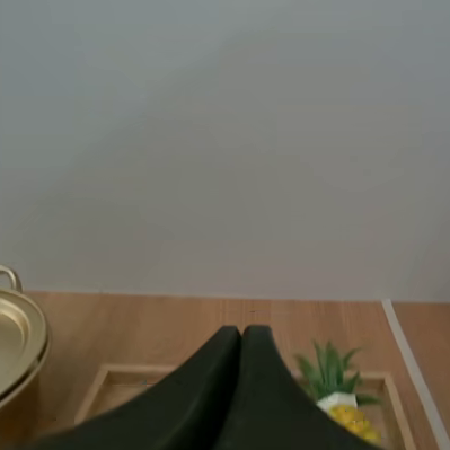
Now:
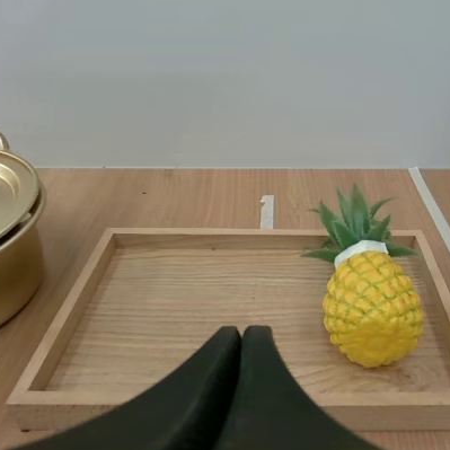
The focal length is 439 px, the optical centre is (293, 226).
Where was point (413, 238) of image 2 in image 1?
[382, 381]
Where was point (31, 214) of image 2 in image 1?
[38, 361]
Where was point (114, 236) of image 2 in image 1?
[108, 373]
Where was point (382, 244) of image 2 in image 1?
[353, 396]
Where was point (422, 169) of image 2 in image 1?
[394, 302]
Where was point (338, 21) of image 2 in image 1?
[320, 180]
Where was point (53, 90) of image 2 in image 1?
[63, 224]
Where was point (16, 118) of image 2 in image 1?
[25, 246]
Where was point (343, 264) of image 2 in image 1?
hidden
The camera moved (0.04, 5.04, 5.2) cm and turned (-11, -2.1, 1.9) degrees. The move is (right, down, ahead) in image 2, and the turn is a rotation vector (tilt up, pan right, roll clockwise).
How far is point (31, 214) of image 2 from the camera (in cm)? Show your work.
In image 1: (38, 361)
Lens distortion: small
With the camera's turn undone = (38, 361) rotated by (11, 2.1, -1.9) degrees = (72, 279)
Disparity in y = 279 − 214 = 65 px
Pixels from centre = 279 − 226 = 53 px
Depth = (focal length × move down − pixels from centre × move ahead) ÷ disparity = (439 × 5.04 − 53 × 5.2) ÷ 65 = (2212.56 − 275.6) ÷ 65 = 1936.96 ÷ 65 = 29.8 cm
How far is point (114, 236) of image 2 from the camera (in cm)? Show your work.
In image 1: (108, 373)
Lens distortion: small
With the camera's turn undone = (108, 373) rotated by (11, 2.1, -1.9) degrees = (138, 288)
Disparity in y = 288 − 236 = 52 px
Pixels from centre = 288 − 226 = 62 px
Depth = (focal length × move down − pixels from centre × move ahead) ÷ disparity = (439 × 5.04 − 62 × 5.2) ÷ 52 = (2212.56 − 322.4) ÷ 52 = 1890.16 ÷ 52 = 36.3 cm
